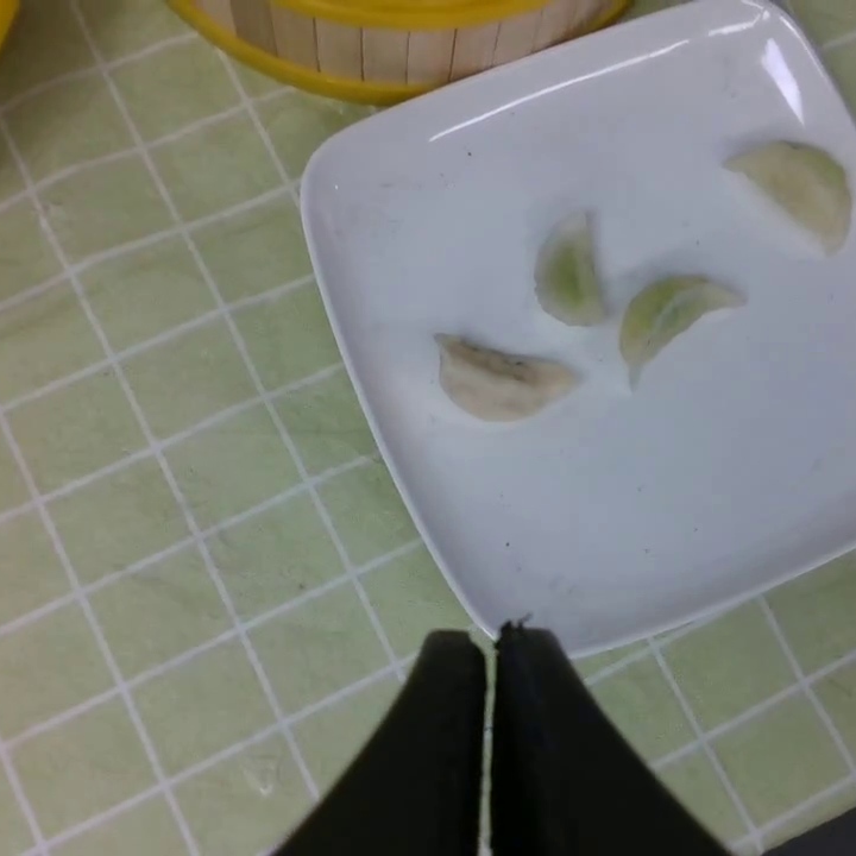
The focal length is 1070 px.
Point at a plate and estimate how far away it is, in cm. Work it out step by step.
Pixel: (615, 513)
Opposite edges: (522, 60), (760, 590)
Span in the image = sqrt((760 - 522)^2 + (590 - 60)^2) = 581 px
Physical span ≈ 23.7 cm
Distance from the camera = focal length * physical span / span in the image = 1070 * 23.7 / 581 = 43.6 cm
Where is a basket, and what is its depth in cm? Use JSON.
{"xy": [372, 51], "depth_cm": 42.0}
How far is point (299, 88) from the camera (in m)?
0.456
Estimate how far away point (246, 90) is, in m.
0.455
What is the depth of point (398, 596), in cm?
41.9
